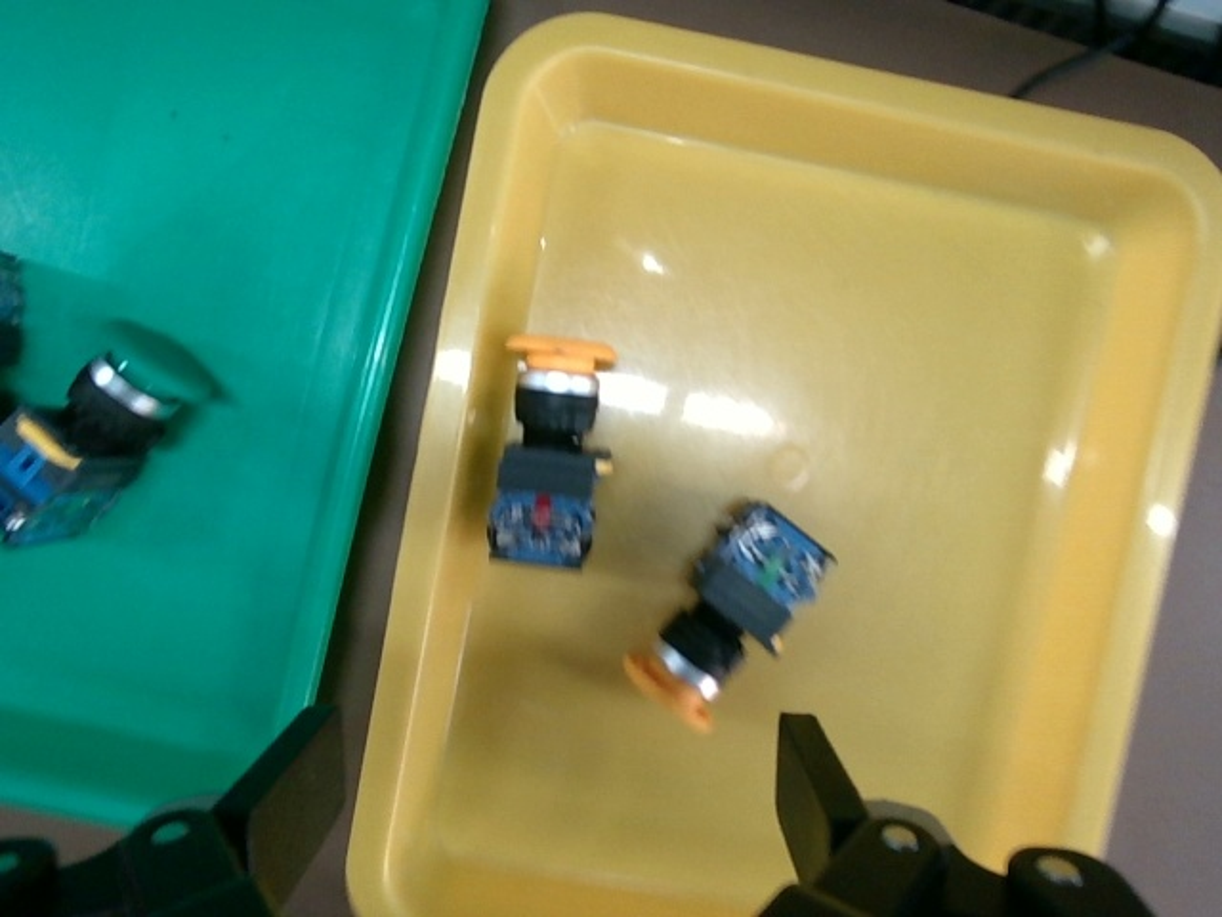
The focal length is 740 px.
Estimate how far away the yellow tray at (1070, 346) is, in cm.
26.0
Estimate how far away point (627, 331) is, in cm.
27.8
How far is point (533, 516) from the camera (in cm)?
24.5
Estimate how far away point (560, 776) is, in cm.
28.3
